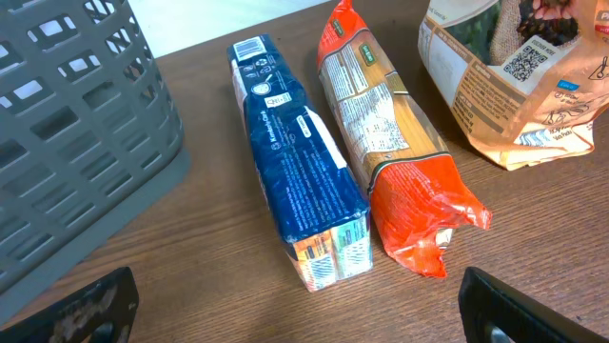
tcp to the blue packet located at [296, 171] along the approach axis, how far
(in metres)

Estimated 0.113 m.

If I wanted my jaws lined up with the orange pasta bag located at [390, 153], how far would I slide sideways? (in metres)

Just about 0.064 m to the right.

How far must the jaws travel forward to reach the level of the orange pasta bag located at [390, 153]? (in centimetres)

Roughly 13.9 cm.

